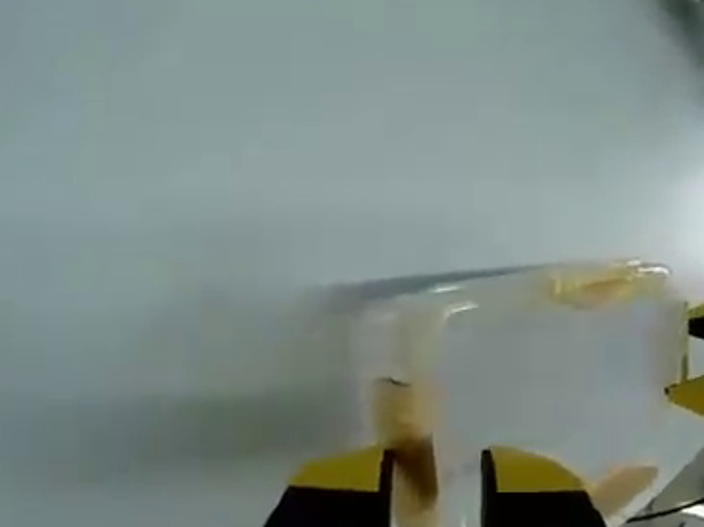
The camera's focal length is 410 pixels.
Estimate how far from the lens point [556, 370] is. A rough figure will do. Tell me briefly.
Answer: The camera is separated from point [556, 370] by 0.22 m.
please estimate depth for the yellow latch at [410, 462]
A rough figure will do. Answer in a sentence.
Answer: In this image, the depth of the yellow latch at [410, 462] is roughly 0.11 m.
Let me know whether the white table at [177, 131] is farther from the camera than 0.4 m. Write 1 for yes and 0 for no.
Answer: 0
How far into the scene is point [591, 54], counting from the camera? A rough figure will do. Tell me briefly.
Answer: In camera coordinates, point [591, 54] has a depth of 0.26 m.
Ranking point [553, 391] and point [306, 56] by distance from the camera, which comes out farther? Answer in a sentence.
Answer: Out of point [553, 391] and point [306, 56], the one further from the camera is point [553, 391].
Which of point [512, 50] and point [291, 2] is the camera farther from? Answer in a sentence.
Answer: Out of point [512, 50] and point [291, 2], the one further from the camera is point [512, 50].
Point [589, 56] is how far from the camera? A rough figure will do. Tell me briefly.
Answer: The camera's distance to point [589, 56] comes out to 0.26 m.
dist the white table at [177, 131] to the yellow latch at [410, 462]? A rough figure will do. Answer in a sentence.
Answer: The Euclidean distance from the white table at [177, 131] to the yellow latch at [410, 462] measures 0.16 m.
